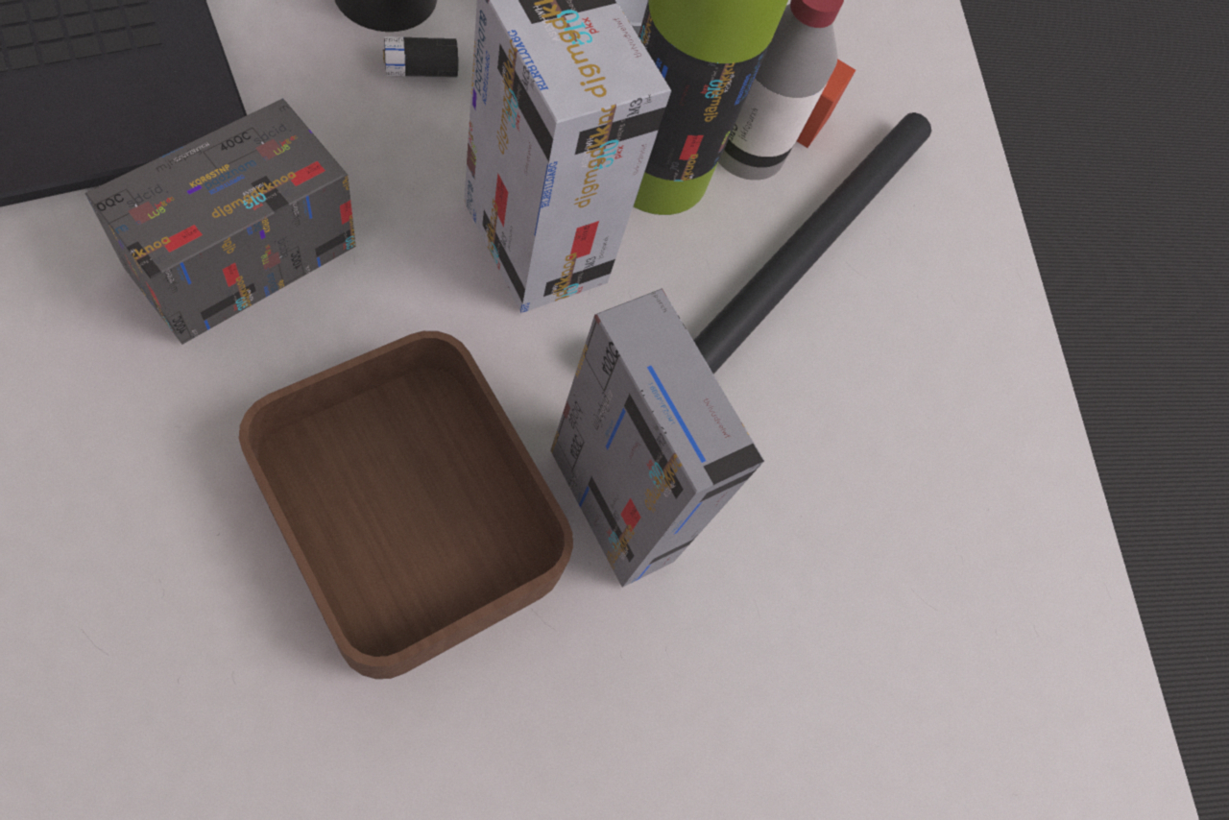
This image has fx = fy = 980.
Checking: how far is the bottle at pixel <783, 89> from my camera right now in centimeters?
Approximately 63.5 centimetres

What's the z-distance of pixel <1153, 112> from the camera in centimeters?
Approximately 207.6 centimetres

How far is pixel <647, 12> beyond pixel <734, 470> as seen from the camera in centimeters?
Approximately 13.8 centimetres

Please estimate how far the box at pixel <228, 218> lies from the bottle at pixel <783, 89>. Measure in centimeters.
Approximately 35.0 centimetres

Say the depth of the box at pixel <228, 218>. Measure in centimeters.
Approximately 54.5 centimetres

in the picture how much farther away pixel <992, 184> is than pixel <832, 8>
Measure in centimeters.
Approximately 16.5 centimetres

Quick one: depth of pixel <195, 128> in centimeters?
Approximately 64.1 centimetres

